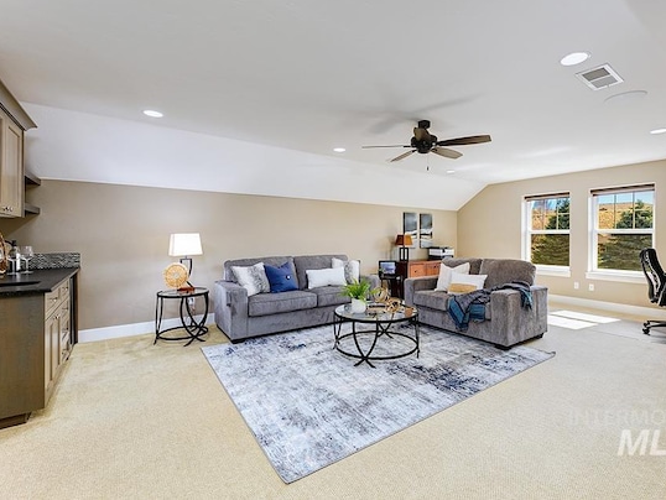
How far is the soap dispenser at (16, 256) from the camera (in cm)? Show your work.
Opposite edges: (13, 240), (16, 273)
Physical size ≈ 32.6 cm
Apparent size = √((16 - 13)² + (273 - 240)²) = 33 px
Focal length ≈ 350 px
Depth = focal length · physical size / apparent size = 350 · 32.6 / 33 = 345.8 cm
